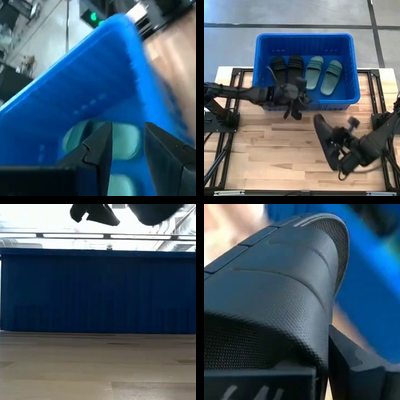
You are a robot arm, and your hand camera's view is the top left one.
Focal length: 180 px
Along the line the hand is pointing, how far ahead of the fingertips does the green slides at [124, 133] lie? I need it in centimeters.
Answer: 25.6 cm
